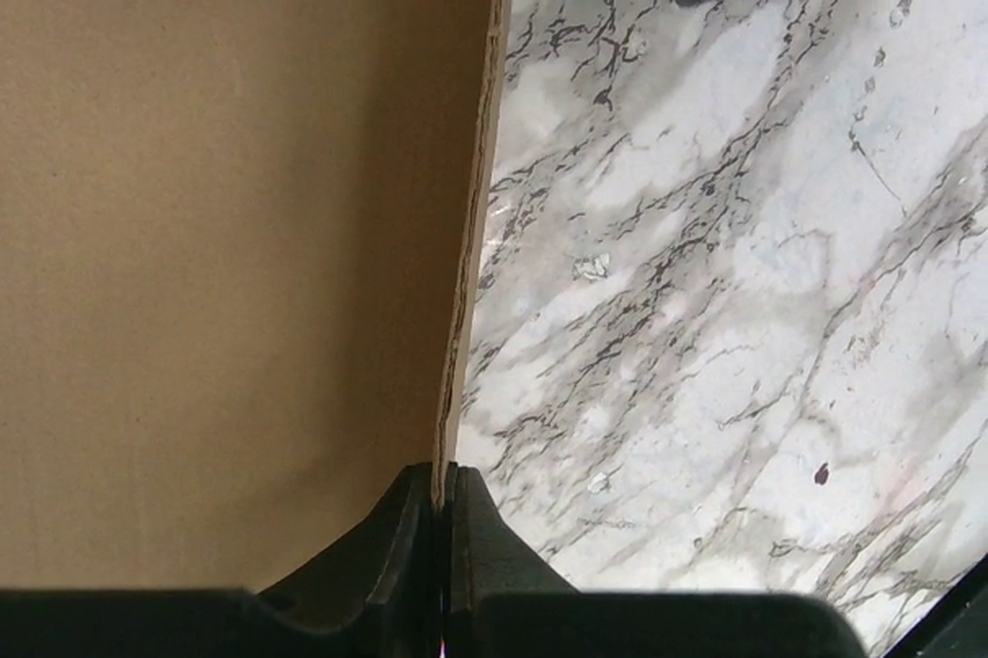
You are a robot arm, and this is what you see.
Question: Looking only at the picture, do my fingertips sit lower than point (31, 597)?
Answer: no

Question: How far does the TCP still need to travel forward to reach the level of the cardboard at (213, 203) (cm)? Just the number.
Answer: 3.5

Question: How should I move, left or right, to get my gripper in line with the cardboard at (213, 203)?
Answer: left

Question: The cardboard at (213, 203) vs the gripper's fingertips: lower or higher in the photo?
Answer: higher

